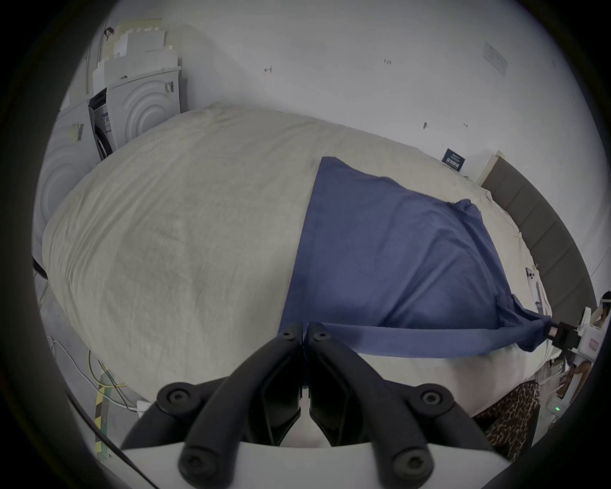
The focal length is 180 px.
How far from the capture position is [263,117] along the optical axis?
2.219 feet

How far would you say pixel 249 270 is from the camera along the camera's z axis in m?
0.215

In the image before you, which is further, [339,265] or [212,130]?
[212,130]

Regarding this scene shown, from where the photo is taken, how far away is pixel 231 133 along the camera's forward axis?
487mm

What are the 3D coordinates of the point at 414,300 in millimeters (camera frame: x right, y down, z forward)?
(159, 81, 225)

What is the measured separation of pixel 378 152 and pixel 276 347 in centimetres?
71.4

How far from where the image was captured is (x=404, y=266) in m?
0.261

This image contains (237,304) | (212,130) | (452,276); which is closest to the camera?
(237,304)

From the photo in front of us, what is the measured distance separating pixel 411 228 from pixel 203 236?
371 millimetres

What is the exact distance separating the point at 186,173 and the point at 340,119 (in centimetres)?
92.8

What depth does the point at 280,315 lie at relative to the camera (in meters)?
0.189

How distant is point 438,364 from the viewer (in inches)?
6.75

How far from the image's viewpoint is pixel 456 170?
89.7 cm

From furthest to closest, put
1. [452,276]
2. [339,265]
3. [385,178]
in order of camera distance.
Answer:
[385,178] > [452,276] > [339,265]

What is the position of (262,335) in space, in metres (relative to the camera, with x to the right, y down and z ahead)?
(-0.046, 0.096, 0.172)

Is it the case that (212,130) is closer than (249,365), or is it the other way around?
(249,365)

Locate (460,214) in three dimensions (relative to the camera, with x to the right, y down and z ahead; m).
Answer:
(0.453, -0.091, 0.398)

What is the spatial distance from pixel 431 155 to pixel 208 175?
1242 mm

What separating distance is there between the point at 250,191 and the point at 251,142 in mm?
249

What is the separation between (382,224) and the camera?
12.19 inches

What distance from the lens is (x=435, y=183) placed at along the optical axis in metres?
0.535

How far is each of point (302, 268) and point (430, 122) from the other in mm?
1193

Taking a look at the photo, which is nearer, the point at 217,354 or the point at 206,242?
the point at 217,354
